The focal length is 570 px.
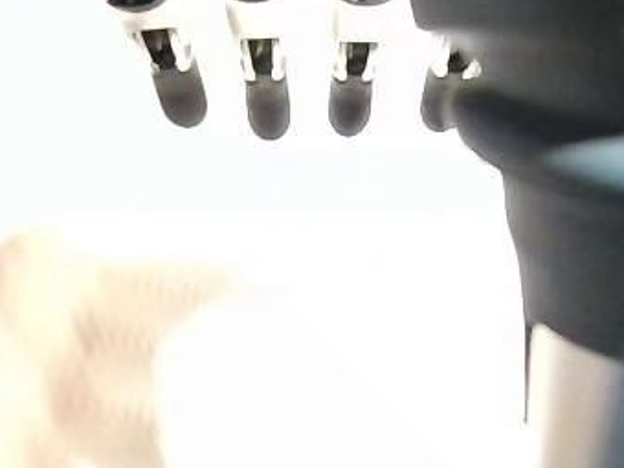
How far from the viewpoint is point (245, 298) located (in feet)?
0.874

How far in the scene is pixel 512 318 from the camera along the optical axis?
272mm

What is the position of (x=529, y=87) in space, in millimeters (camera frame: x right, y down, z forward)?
(23, -16, 65)

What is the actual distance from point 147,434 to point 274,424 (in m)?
0.055

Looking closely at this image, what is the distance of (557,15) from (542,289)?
3.5 cm

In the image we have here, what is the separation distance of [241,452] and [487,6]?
0.217 metres

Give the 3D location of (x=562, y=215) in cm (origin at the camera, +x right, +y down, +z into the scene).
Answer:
(2.9, -0.2, 6.8)

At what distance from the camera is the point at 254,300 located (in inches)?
10.49

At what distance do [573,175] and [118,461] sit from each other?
0.738ft

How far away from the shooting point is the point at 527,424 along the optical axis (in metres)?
0.101

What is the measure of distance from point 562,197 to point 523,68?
15 millimetres

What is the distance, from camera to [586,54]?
0.058 metres

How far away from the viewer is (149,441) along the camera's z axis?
0.236 metres

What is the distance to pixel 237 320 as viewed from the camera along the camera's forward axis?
0.860 feet

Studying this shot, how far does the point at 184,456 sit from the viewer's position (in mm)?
236

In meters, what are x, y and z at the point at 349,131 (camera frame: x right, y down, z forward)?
(0.011, -0.031, 0.183)

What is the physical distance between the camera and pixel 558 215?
69 millimetres
